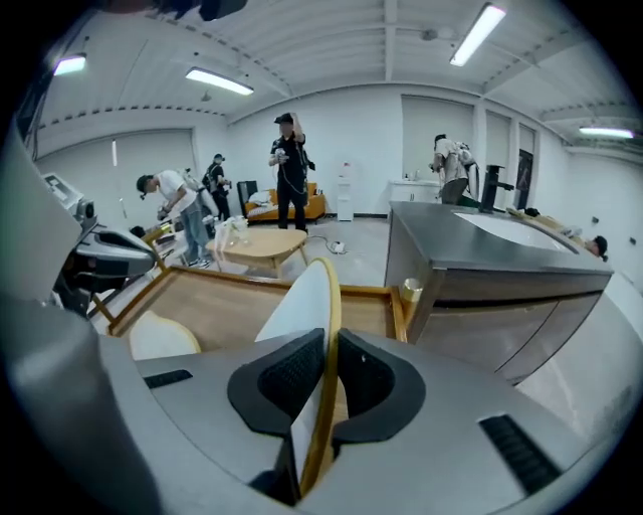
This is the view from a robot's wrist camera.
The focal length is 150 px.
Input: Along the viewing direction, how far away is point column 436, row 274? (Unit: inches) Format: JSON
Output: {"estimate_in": 6.7}
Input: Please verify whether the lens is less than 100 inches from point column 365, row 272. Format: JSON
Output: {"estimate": true}
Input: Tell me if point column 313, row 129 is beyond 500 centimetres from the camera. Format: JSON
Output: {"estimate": false}
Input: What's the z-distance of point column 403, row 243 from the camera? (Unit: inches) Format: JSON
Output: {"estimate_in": 13.7}
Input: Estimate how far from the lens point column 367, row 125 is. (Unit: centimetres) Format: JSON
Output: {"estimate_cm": 219.6}
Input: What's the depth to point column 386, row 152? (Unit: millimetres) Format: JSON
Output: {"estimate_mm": 2343}
